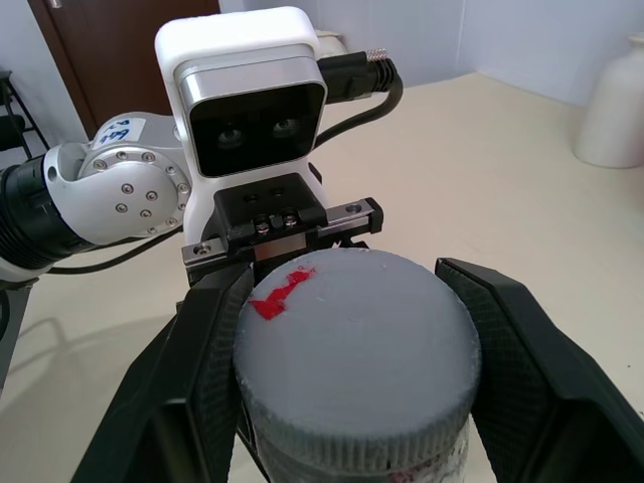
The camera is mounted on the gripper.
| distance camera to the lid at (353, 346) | 2.9 inches |
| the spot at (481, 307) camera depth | 3.1 inches |
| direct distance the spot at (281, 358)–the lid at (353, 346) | 0.5 inches |
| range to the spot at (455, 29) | 35.6 inches |
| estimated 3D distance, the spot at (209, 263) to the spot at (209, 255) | 0.1 inches |
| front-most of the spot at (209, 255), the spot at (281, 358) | The spot at (281, 358) |
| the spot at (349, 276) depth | 3.5 inches |
